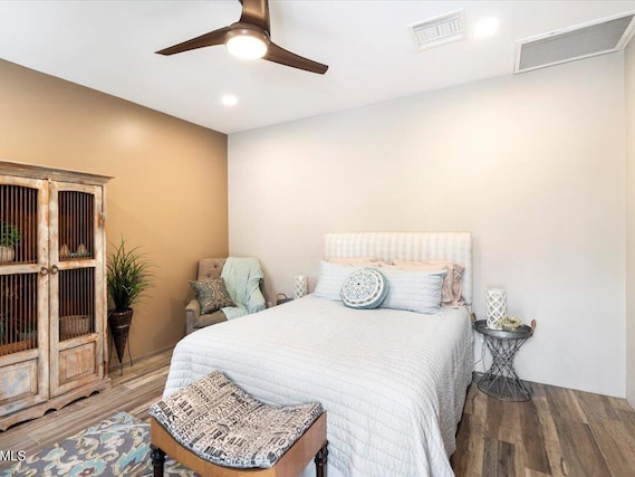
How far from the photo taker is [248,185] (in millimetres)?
4423

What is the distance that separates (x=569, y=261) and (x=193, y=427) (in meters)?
3.00

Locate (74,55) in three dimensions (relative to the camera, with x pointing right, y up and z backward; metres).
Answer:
(-1.85, 1.39, -2.46)

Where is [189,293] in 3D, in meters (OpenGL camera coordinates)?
(-1.58, -0.67, -4.04)

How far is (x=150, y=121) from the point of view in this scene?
11.7 ft

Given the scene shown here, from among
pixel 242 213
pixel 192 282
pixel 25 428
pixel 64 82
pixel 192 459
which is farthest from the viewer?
pixel 242 213

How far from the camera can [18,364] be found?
227 cm

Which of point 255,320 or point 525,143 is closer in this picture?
point 255,320

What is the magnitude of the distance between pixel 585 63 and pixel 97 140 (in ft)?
13.9

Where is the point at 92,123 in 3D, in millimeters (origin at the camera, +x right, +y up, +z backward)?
(-2119, 1079, -3057)

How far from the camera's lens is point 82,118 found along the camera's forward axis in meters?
2.98

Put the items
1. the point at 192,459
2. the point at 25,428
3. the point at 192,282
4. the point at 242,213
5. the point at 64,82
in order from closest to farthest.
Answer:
the point at 192,459 → the point at 25,428 → the point at 64,82 → the point at 192,282 → the point at 242,213

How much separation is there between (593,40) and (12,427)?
16.1 feet

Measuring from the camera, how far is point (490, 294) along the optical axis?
111 inches

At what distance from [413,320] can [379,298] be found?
361 millimetres

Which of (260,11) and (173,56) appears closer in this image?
(260,11)

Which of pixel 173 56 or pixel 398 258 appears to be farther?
pixel 398 258

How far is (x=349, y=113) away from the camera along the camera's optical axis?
12.2 feet

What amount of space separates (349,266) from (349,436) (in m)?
1.83

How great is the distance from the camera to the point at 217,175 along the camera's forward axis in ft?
14.5

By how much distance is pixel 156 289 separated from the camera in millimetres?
3653

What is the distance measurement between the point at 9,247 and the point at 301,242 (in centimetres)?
267

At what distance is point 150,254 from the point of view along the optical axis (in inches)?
141
